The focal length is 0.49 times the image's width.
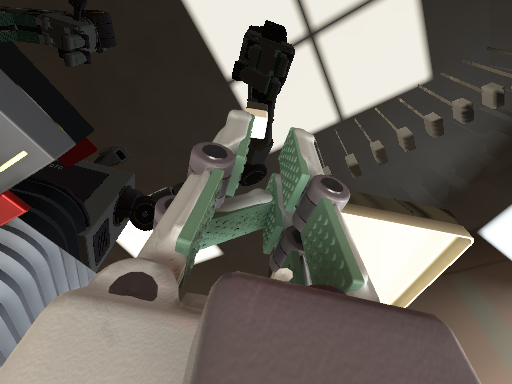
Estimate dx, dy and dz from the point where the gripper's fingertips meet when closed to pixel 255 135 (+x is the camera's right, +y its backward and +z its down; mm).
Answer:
(-1, -94, -42)

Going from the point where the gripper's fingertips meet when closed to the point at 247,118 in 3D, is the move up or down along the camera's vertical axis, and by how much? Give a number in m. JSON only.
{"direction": "up", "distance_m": 0.028}

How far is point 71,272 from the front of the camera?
2.135 ft

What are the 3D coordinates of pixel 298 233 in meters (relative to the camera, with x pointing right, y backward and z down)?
(0.019, -0.117, 0.019)

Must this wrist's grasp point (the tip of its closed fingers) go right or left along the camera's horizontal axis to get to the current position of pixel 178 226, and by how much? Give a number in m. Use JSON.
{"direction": "left", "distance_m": 0.020}

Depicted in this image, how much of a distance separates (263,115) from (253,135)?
0.019 m

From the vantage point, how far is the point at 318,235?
0.291 ft

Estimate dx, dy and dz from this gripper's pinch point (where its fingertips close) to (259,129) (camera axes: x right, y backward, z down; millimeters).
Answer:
(2, -91, -47)

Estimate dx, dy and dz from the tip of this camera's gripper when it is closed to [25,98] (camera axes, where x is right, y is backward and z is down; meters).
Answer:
(-0.209, -0.098, -0.077)

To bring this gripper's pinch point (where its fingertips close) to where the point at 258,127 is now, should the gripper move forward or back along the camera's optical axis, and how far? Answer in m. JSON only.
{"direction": "forward", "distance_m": 0.090}

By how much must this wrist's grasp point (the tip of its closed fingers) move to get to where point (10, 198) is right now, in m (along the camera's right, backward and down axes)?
(-0.220, -0.096, 0.014)

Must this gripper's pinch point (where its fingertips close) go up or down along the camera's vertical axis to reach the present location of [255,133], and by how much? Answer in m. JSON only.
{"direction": "up", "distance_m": 0.044}

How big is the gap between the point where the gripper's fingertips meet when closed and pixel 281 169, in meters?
0.013

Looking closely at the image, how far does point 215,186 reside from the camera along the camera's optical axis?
0.079 m

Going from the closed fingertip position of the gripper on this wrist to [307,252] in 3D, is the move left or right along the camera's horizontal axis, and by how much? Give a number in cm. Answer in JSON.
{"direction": "right", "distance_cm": 1.8}

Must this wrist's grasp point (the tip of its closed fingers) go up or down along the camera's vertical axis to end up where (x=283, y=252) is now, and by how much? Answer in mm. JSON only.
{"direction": "down", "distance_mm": 35}

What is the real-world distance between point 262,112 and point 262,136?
0.84 inches

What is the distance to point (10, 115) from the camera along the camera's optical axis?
217 millimetres

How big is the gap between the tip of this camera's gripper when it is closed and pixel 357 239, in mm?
237
